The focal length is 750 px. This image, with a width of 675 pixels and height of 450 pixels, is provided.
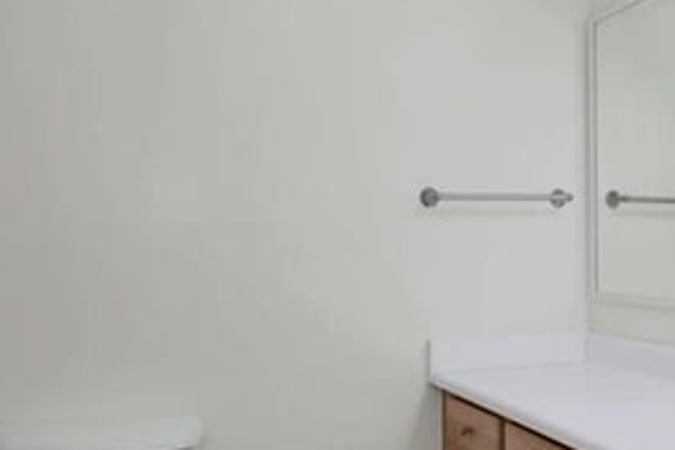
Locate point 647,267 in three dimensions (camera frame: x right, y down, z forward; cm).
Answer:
(93, 13, 211)

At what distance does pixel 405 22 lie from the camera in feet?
7.42

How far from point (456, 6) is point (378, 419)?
50.3 inches

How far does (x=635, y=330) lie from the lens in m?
2.14

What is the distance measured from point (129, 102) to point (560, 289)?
4.51ft

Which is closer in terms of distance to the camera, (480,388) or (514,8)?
(480,388)

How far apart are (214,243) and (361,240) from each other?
41cm

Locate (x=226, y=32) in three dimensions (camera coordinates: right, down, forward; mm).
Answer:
(-281, -518, 2153)

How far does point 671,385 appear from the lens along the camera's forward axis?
1864 mm

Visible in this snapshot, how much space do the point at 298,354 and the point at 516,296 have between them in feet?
2.30

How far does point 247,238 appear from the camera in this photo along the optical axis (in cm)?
214

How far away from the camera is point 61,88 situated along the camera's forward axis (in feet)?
6.80

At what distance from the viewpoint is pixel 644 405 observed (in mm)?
1656

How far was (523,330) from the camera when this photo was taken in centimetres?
231

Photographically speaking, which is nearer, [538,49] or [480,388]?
[480,388]

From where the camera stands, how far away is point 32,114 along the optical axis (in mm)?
2059

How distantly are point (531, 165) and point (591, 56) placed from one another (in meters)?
0.43

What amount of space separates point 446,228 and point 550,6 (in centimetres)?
83

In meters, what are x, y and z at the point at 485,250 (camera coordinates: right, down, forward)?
(0.47, 0.08, 2.29)

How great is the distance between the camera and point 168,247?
6.89 feet

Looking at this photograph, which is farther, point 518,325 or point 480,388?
point 518,325
